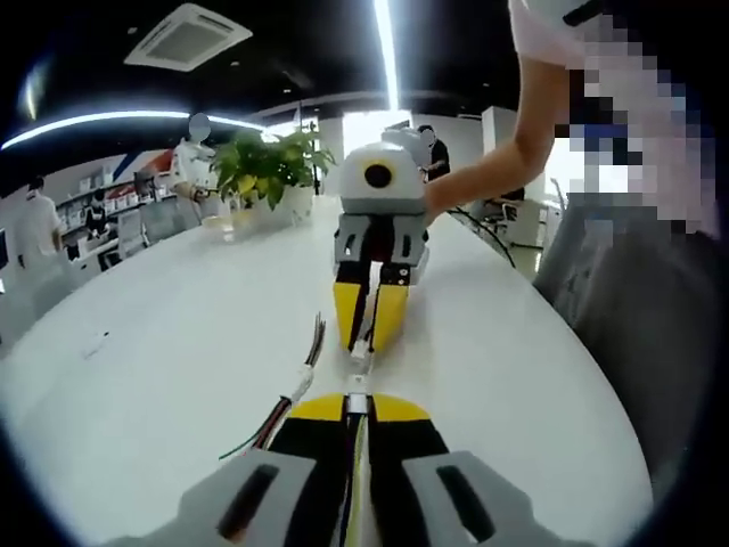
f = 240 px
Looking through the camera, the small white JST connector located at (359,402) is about 11 centimetres away.
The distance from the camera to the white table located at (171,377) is 15 centimetres.
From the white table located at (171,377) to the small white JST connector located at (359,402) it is 18 centimetres.
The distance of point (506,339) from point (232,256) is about 50 centimetres.
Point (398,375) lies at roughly 17 centimetres from the camera.
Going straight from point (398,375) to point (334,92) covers 545 centimetres.
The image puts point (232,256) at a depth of 46 centimetres.
